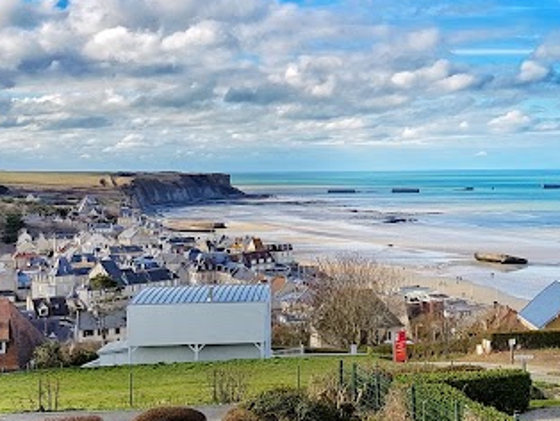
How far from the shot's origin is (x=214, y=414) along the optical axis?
21.8 metres

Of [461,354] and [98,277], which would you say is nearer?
[461,354]

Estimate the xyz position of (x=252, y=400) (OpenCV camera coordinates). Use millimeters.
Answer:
(-488, 3542, 16545)

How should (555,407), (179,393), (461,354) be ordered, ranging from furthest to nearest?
(461,354) → (179,393) → (555,407)

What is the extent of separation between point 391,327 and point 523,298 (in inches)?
512

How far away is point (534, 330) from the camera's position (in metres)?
35.2

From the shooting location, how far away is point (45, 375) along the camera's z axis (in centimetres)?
3198

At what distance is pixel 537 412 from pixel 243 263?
5376 centimetres

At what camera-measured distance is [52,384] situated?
98.2 feet

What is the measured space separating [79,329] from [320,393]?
131 ft

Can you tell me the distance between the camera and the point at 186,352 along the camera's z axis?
119 ft

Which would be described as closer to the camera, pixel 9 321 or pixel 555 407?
pixel 555 407

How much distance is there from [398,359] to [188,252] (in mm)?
52881

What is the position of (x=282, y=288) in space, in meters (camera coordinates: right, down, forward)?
(0.24, 5.17, 58.44)

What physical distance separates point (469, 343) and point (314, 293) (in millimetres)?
13660

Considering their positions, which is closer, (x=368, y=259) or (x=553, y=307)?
(x=553, y=307)

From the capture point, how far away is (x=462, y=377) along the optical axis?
59.8ft

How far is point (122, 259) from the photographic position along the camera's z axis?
74326 millimetres

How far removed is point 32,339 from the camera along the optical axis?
161ft

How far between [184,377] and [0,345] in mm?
18620

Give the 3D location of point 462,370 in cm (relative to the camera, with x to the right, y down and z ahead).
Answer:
(434, 379, 2041)

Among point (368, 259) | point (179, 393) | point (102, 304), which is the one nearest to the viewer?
point (179, 393)

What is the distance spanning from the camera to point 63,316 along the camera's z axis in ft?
190
